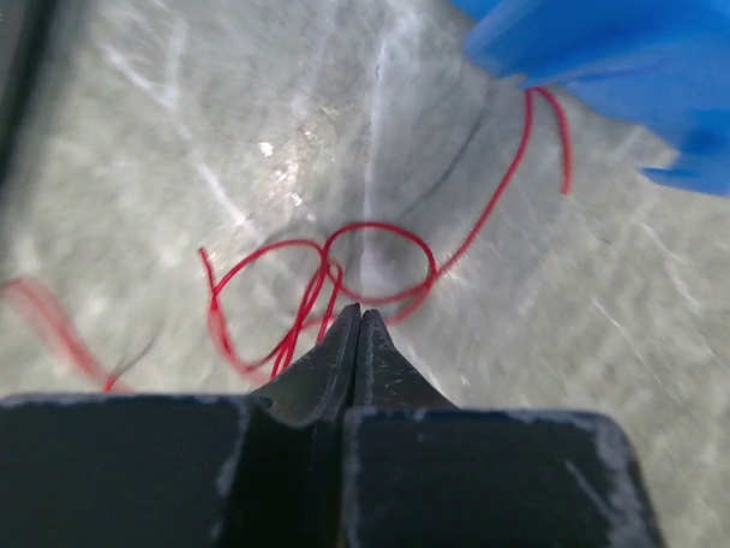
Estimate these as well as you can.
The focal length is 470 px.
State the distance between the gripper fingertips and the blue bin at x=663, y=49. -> roughly 10.4 cm
